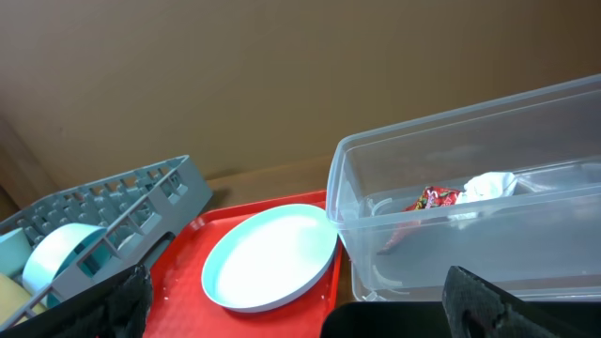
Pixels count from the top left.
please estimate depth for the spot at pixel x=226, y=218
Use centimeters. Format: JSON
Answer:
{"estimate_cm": 53.7}
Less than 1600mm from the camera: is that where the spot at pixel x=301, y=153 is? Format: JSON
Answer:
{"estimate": true}
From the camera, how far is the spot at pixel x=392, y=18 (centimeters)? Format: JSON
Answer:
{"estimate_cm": 49.2}
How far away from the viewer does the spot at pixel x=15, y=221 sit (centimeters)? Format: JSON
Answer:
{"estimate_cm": 69.9}
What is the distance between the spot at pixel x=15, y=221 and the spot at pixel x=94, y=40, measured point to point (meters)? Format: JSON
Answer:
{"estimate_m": 0.455}
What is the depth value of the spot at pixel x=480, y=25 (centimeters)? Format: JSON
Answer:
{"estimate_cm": 46.8}
